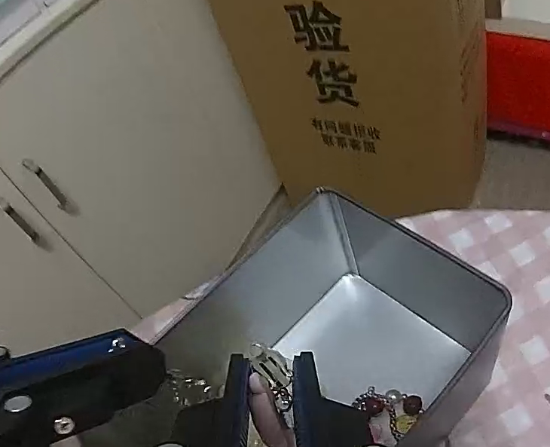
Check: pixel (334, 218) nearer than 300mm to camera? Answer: Yes
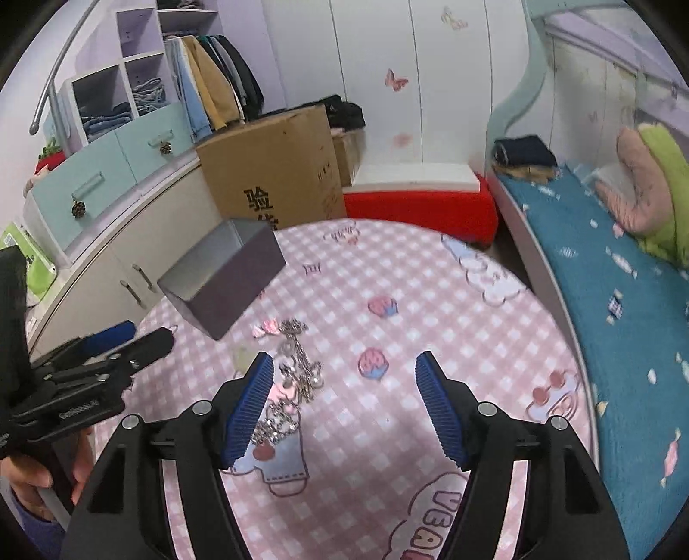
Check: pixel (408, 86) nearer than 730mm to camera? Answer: No
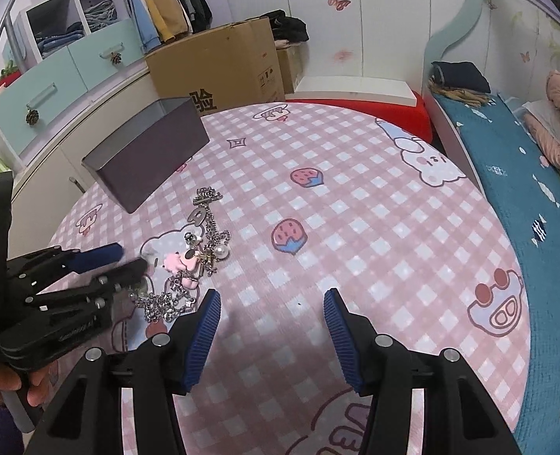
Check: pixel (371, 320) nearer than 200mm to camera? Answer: Yes
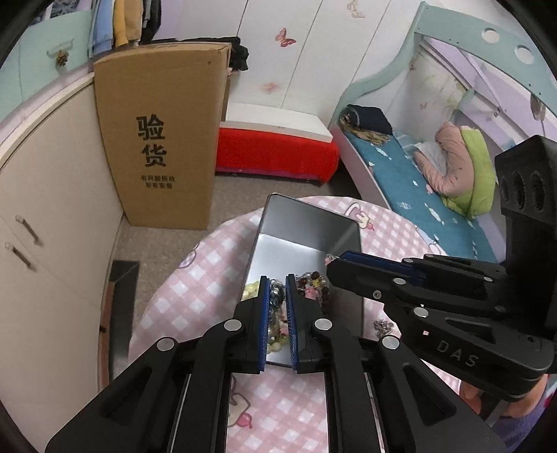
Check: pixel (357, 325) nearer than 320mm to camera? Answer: Yes
